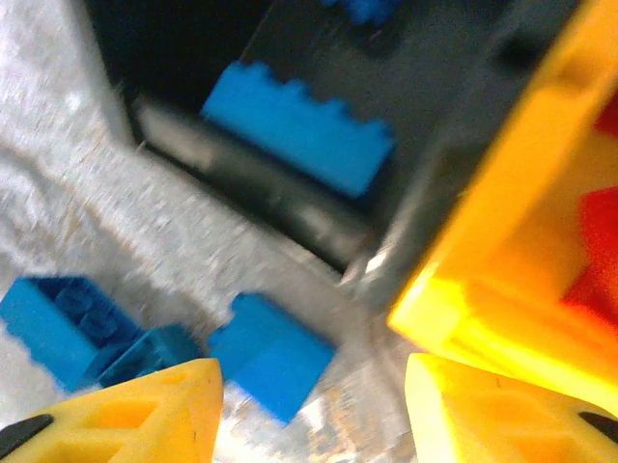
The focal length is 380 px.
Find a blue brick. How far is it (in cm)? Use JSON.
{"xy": [314, 135], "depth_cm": 11.9}
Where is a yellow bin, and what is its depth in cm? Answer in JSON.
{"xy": [481, 306], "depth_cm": 8.9}
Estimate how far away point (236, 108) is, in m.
0.126
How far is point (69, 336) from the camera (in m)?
0.136
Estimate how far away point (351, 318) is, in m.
0.144
